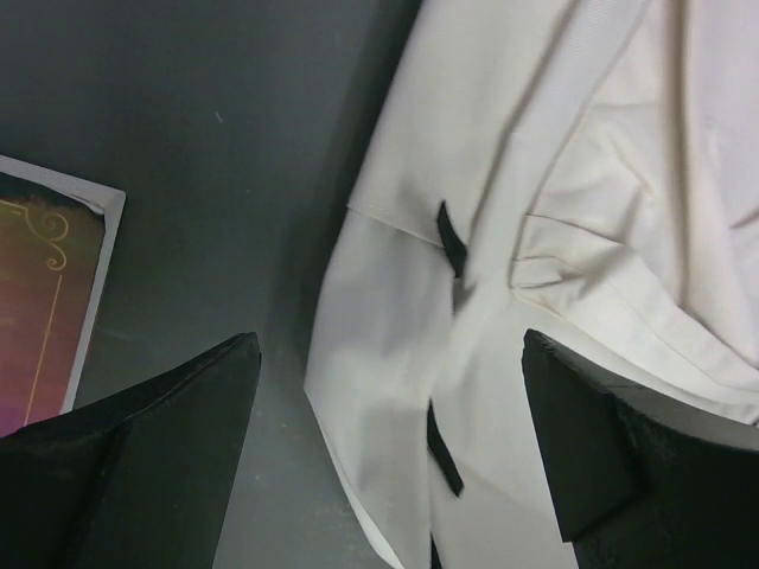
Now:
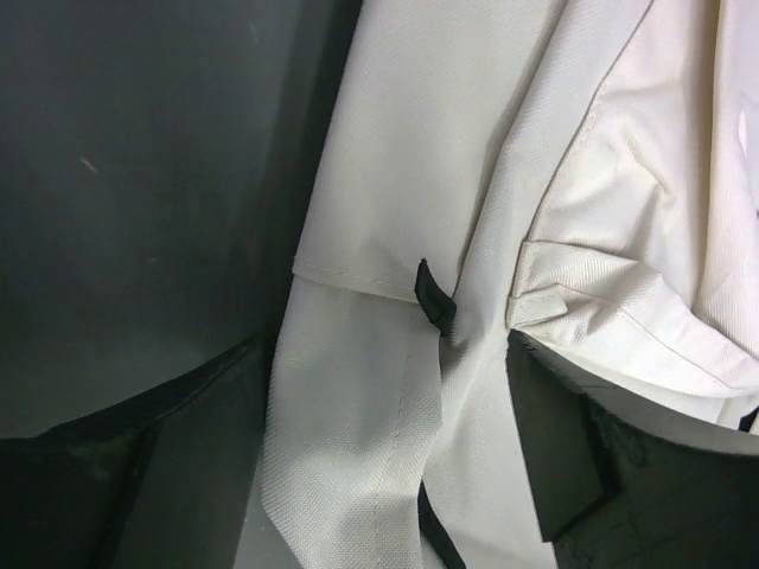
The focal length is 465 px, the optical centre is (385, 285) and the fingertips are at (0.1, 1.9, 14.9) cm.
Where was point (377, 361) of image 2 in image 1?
[405, 284]
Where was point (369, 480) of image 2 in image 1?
[389, 384]
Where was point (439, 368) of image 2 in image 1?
[451, 303]
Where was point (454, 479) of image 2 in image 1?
[459, 412]
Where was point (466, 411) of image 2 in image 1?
[474, 356]
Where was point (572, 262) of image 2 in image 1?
[567, 238]
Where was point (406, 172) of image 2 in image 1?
[437, 146]
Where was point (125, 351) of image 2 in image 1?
[219, 257]
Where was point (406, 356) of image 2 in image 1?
[427, 284]
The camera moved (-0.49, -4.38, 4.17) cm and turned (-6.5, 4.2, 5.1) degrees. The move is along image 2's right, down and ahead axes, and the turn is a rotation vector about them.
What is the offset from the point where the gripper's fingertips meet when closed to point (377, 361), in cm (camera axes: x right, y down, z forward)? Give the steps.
Same point in image 1: (405, 284)
Lens distortion: small
With the camera's turn undone = (405, 284) rotated by (6.5, -4.2, -5.1) degrees = (368, 231)
Parallax in y = 231 - 361 = -130 px
Pixels from centre = 231 - 285 = -54 px
Depth = (focal length · move down - pixels from centre · move ahead) / parallax = (465 · (-4.38) - (-54) · 4.17) / (-130) = (-2036.7 - (-225.18)) / (-130) = -1811.52 / (-130) = 13.9 cm
Right of the camera = (x - centre x) · depth / focal length = (377 - 385) · 13.9 / 465 = -0.2 cm
Down from the camera = (y - centre y) · depth / focal length = (361 - 285) · 13.9 / 465 = 2.3 cm
Offset = (right, down, depth) - fingertips = (-0.2, 2.3, 13.9) - (0.1, 1.9, 14.9) = (-0.3, 0.4, -1.0) cm
Is that point where the fingertips would close? yes
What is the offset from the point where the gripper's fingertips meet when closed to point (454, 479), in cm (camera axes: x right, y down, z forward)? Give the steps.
Same point in image 1: (459, 412)
Lens distortion: small
With the camera's turn undone = (459, 412) rotated by (6.5, -4.2, -5.1) degrees = (431, 351)
Parallax in y = 351 - 479 = -128 px
Pixels from centre = 351 - 285 = 66 px
Depth = (focal length · move down - pixels from centre · move ahead) / parallax = (465 · (-4.38) - 66 · 4.17) / (-128) = (-2036.7 - 275.22) / (-128) = -2311.92 / (-128) = 18.1 cm
Right of the camera = (x - centre x) · depth / focal length = (454 - 385) · 18.1 / 465 = 2.7 cm
Down from the camera = (y - centre y) · depth / focal length = (479 - 285) · 18.1 / 465 = 7.6 cm
Offset = (right, down, depth) - fingertips = (2.7, 7.6, 18.1) - (0.1, 1.9, 14.9) = (2.6, 5.7, 3.2) cm
Is that point where the fingertips would close? no
